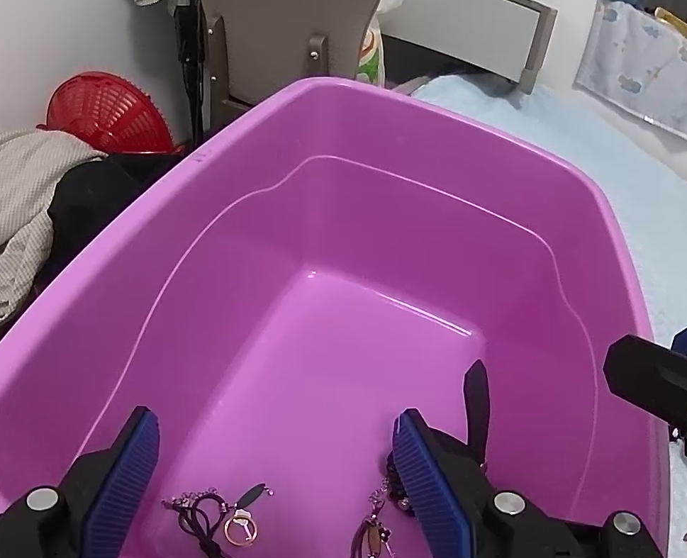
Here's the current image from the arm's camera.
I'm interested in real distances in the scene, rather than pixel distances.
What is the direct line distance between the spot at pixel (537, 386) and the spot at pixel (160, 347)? The distance is about 241mm.
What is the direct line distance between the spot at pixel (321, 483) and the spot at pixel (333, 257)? The distance is about 208mm.
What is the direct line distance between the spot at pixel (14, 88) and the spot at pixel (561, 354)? The distance is about 1165mm.
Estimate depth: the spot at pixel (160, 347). Maybe 206mm.
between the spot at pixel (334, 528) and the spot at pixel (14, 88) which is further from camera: Looks like the spot at pixel (14, 88).
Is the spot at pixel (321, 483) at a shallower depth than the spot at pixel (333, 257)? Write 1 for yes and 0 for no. 1
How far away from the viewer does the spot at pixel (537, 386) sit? It's 273mm away.
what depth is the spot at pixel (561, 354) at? Roughly 259mm.
